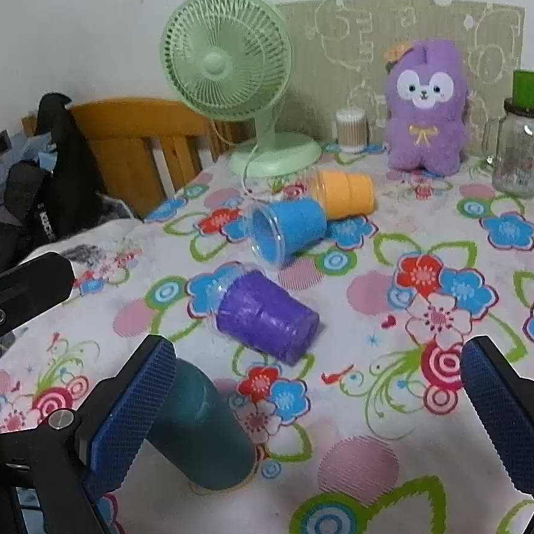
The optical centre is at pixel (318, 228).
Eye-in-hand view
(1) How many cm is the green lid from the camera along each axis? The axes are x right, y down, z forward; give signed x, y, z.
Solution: (29.1, -21.0, 42.9)
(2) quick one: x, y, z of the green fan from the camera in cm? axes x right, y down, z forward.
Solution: (-12.9, -27.3, 47.9)
